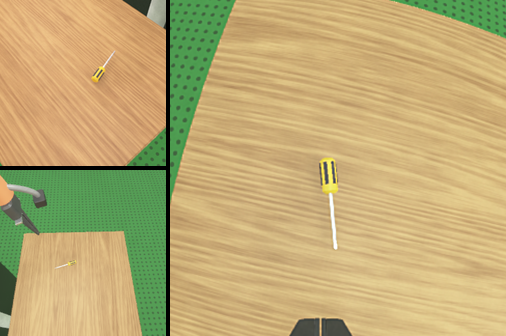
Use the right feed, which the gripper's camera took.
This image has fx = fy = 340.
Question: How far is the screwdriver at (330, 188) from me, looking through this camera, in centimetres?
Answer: 38.3 centimetres.

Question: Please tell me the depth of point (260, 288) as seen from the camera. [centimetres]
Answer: 37.3 centimetres.

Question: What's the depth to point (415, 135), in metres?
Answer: 0.422 metres.

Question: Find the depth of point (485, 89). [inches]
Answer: 17.5 inches.

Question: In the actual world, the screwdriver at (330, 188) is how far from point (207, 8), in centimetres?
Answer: 126.1 centimetres.

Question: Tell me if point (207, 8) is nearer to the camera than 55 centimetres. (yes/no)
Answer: No.

